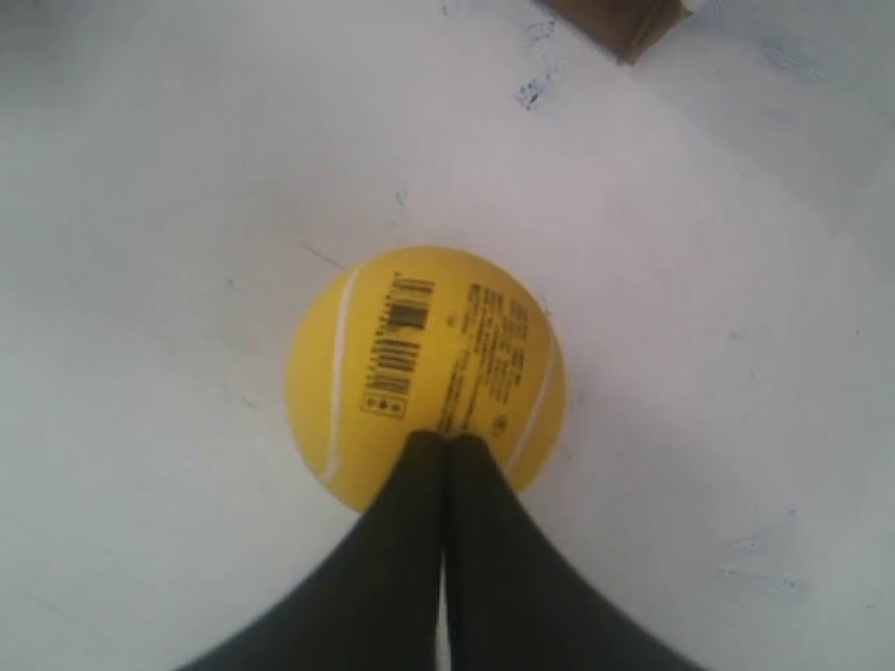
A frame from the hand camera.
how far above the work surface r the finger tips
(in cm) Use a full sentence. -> The tool tip's height over the work surface is 5.0 cm.
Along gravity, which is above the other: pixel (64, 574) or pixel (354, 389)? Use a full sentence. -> The one that's higher is pixel (354, 389).
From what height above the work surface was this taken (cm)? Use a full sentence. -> The camera is 16.7 cm above the work surface.
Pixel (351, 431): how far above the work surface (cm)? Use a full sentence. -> Relative to the work surface, the height of pixel (351, 431) is 3.9 cm.
